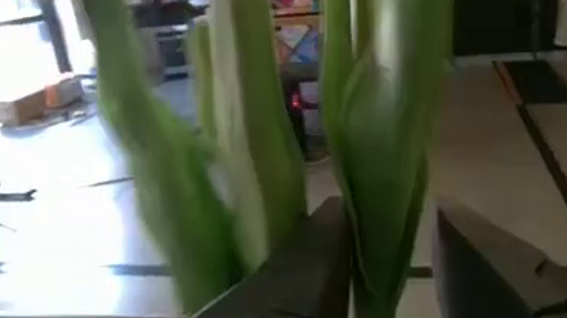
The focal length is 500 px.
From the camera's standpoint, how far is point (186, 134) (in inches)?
4.65

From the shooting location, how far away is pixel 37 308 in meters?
2.076

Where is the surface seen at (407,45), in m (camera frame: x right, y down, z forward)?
(0.022, -0.020, 0.085)

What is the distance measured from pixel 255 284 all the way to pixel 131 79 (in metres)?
0.066

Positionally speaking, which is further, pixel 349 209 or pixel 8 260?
pixel 8 260

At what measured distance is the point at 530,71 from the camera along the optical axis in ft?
13.919

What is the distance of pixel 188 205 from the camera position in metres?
0.115

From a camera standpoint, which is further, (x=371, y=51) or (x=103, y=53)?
(x=103, y=53)

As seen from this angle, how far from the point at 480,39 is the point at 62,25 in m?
4.353

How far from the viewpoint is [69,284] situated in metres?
2.203

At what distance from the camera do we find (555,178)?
2357 mm

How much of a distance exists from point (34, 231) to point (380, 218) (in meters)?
2.938

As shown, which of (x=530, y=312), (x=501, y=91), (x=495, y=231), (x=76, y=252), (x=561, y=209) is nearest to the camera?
(x=530, y=312)

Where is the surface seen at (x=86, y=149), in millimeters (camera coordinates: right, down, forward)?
(-1420, -75, 3870)

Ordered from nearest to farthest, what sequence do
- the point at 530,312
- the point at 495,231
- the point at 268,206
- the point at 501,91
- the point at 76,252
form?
1. the point at 530,312
2. the point at 495,231
3. the point at 268,206
4. the point at 76,252
5. the point at 501,91

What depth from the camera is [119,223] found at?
2667 mm

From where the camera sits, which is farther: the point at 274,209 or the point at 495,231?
the point at 274,209

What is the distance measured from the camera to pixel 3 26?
16.300 feet

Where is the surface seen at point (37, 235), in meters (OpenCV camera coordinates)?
(-1.210, 0.378, 2.684)

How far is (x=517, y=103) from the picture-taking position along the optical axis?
350.9cm

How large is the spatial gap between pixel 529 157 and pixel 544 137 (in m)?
0.348

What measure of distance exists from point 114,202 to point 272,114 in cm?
297.6

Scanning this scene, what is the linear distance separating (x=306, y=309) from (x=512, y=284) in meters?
0.028
